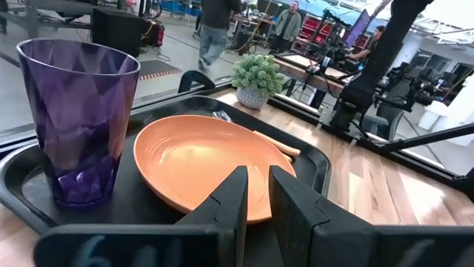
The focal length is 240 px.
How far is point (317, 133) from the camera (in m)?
0.686
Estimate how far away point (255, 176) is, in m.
0.396
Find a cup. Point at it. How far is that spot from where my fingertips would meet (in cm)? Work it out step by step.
Where the fingertips would meet: at (260, 177), depth ≈ 11.0 cm
Cup: at (78, 118), depth ≈ 20.4 cm
Ahead = object depth - fingertip depth = 20.4 - 11.0 = 9.4 cm
Right of the fingertips ≈ -14.8 cm
Down from the fingertips ≈ -3.4 cm
Total distance = sqrt(ahead^2 + right^2 + down^2) = sqrt(9.4^2 + (-14.8)^2 + (-3.4)^2) = 17.9 cm
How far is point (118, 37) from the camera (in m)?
3.128
